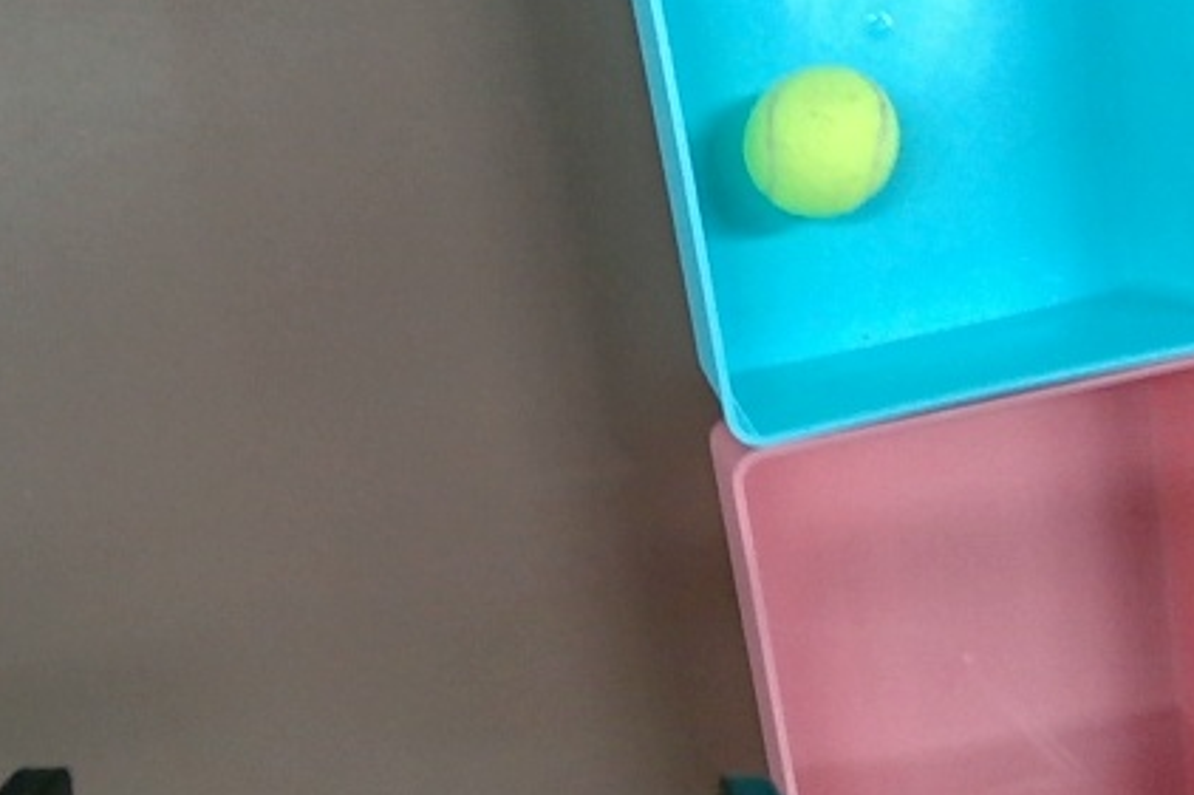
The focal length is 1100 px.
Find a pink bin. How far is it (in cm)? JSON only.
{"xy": [1039, 612], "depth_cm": 57.2}
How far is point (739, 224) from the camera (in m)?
0.54
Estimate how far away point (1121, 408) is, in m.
0.55
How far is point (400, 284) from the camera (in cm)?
53.7
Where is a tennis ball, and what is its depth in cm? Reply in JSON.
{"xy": [824, 123], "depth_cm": 46.2}
